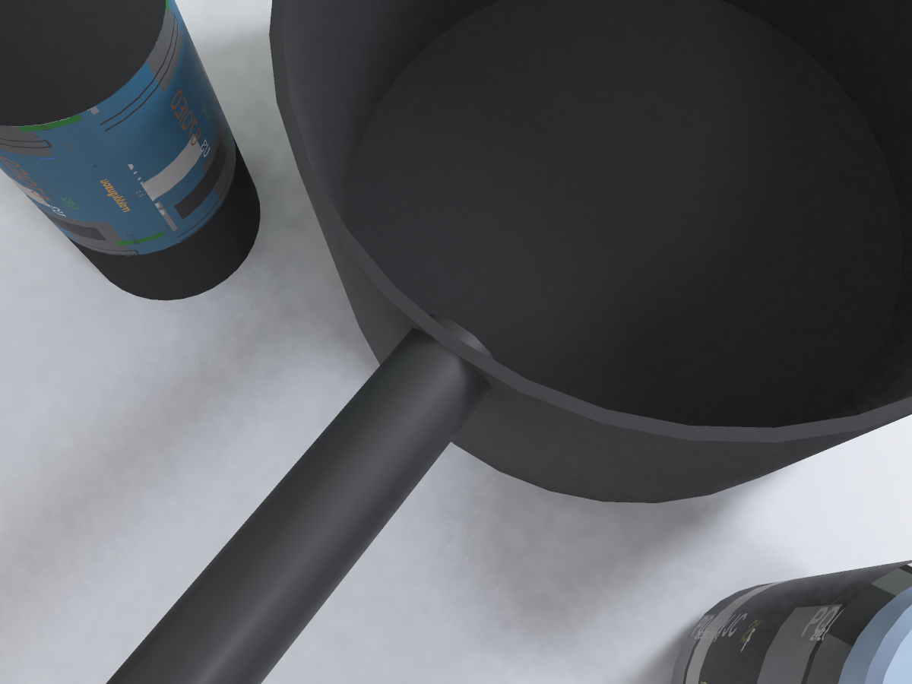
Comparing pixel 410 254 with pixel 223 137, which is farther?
pixel 410 254

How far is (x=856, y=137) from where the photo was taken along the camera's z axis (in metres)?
0.336

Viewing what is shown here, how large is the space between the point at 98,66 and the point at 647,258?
186 mm

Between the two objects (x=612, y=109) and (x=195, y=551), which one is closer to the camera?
(x=195, y=551)

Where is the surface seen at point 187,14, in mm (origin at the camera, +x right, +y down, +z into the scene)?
(-98, -120, 354)

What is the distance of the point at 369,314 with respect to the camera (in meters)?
0.244

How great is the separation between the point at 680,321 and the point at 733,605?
9.3 centimetres

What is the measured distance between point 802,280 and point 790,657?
161 mm

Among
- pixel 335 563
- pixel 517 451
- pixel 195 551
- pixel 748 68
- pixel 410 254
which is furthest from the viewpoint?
pixel 748 68

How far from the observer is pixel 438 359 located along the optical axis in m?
0.196

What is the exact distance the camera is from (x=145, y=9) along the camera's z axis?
20.9cm

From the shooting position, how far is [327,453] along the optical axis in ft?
0.612

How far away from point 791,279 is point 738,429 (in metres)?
0.144

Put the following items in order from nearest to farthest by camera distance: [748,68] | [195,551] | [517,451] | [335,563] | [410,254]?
[335,563]
[517,451]
[195,551]
[410,254]
[748,68]

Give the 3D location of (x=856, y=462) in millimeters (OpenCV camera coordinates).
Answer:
(127, 38, 307)

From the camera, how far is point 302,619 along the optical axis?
0.584ft

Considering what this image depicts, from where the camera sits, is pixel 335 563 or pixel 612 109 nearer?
pixel 335 563

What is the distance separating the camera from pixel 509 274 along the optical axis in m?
0.321

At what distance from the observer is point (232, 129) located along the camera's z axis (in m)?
0.340

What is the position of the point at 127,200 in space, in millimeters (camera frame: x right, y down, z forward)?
(-86, -37, 252)

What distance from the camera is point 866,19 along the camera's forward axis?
315mm

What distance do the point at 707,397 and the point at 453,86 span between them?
0.456 ft

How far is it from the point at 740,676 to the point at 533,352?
0.125m
